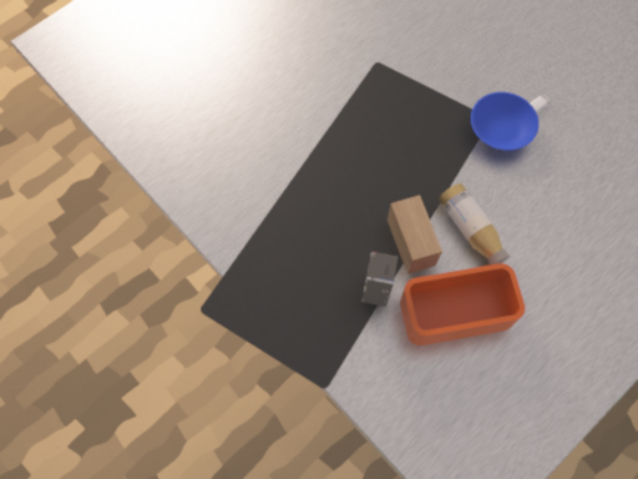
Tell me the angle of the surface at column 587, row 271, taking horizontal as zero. Roughly 0 deg
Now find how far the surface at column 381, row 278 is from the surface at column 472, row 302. Roughly 17.3 cm
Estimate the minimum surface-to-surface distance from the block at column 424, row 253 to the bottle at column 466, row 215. Roughly 3.8 cm
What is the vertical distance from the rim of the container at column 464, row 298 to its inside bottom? Roughly 5.2 cm
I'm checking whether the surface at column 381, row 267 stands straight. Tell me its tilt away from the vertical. Roughly 90 deg
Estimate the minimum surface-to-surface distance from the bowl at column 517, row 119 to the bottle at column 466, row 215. Roughly 8.4 cm
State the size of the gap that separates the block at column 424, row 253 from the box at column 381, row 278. Roughly 2.8 cm
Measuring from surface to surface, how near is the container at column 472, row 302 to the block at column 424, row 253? Roughly 2.6 cm
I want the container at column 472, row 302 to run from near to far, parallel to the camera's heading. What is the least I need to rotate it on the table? Roughly 80 deg
